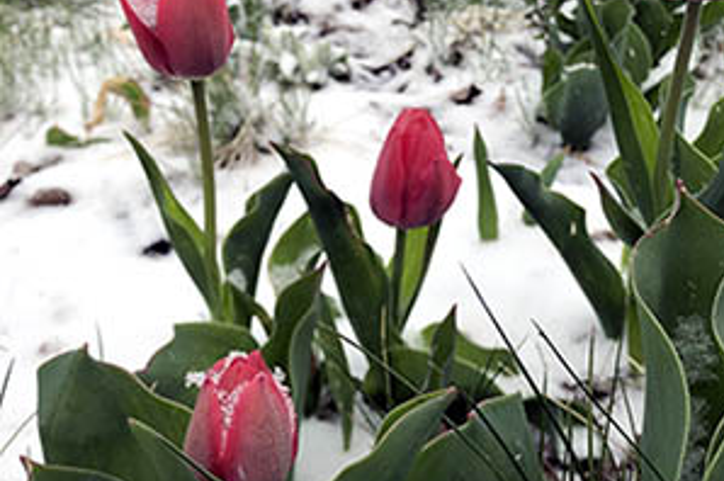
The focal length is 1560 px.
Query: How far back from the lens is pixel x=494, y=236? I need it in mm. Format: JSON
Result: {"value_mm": 907}
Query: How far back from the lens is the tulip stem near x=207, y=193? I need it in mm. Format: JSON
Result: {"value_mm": 654}
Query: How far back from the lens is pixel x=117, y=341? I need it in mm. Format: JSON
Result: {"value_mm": 798}
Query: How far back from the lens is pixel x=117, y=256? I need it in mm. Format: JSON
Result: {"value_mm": 899}
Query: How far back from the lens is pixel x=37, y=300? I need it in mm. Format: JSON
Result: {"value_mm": 839}
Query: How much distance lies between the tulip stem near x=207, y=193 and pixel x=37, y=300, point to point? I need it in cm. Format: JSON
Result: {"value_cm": 22.5}
